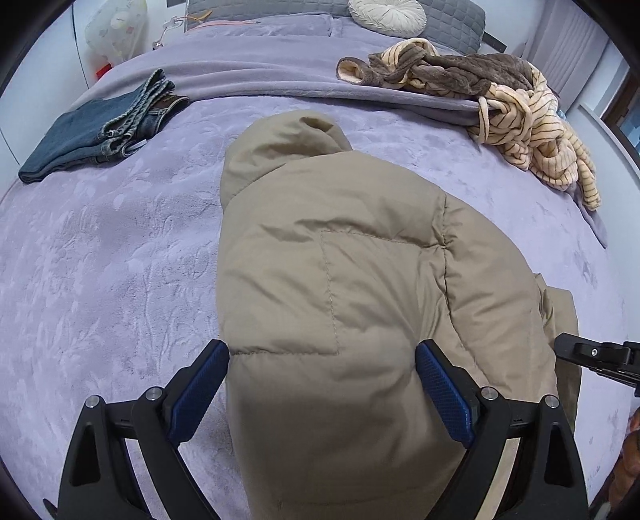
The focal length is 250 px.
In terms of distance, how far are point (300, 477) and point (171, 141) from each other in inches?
15.28

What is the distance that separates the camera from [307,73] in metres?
0.36

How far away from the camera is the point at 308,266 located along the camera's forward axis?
0.10m

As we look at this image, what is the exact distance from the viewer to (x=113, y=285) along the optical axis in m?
0.16

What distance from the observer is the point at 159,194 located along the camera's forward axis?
0.21 metres

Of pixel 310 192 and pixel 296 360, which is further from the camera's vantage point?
pixel 310 192

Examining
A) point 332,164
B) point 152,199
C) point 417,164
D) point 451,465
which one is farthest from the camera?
point 417,164

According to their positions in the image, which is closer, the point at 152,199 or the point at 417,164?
the point at 152,199

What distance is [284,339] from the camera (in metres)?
0.09

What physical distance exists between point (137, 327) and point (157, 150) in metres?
0.24

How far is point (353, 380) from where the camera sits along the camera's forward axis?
8.8 centimetres

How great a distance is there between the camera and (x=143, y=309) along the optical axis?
16.4 cm

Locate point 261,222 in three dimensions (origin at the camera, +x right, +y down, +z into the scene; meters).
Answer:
(-0.029, -0.024, 0.115)

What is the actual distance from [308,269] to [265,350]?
3.8 centimetres

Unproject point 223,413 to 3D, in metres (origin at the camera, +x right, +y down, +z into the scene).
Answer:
(-0.072, 0.102, 0.148)

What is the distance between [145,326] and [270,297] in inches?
5.44

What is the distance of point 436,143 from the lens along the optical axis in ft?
1.16

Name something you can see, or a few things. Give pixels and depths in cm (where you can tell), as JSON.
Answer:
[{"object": "puffy hooded jacket", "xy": [340, 280], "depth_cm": 10.0}, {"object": "lavender bed", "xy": [112, 260], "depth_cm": 17.4}, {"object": "round cushion", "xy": [386, 14]}, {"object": "turned-back blanket", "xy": [260, 76], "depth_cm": 34.1}]
